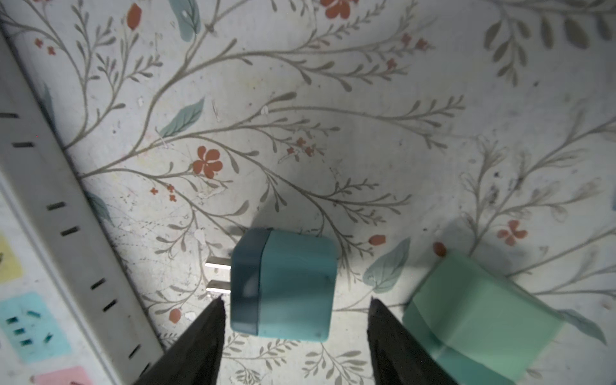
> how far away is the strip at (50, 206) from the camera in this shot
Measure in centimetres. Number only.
10.3
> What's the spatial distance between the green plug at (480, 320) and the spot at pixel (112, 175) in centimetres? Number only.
18.4
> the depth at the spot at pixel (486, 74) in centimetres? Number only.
9.1
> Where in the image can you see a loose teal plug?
(286, 286)
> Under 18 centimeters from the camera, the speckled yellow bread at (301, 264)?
can't see any speckled yellow bread
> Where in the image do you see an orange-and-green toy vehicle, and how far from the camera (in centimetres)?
no orange-and-green toy vehicle in view
